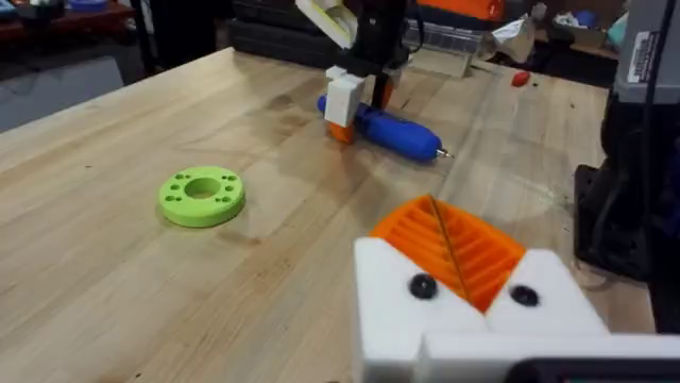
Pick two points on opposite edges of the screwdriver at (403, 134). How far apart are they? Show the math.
True size ≈ 4.5 cm
Opposite edges: (397, 152), (409, 121)
Size in pixels = √((409 - 397)² + (152 - 121)²) = 33 px
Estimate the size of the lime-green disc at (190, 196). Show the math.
True size ≈ 8.8 cm
Opposite edges: (158, 196), (244, 196)
Size in pixels = 244 - 158 = 86 px
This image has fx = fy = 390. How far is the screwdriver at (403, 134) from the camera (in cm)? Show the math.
Depth = focal length × true size / size in pixels = 390 × 4.5 / 33 = 53.2 cm
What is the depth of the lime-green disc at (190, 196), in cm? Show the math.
Depth = focal length × true size / size in pixels = 390 × 8.8 / 86 = 39.9 cm
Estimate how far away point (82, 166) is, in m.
0.47
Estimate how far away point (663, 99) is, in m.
0.34
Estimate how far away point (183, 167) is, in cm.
48.6
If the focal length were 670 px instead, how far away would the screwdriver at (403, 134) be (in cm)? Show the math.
Depth = focal length × true size / size in pixels = 670 × 4.5 / 33 = 91.4 cm
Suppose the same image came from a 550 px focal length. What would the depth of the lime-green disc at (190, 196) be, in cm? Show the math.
Depth = focal length × true size / size in pixels = 550 × 8.8 / 86 = 56.3 cm
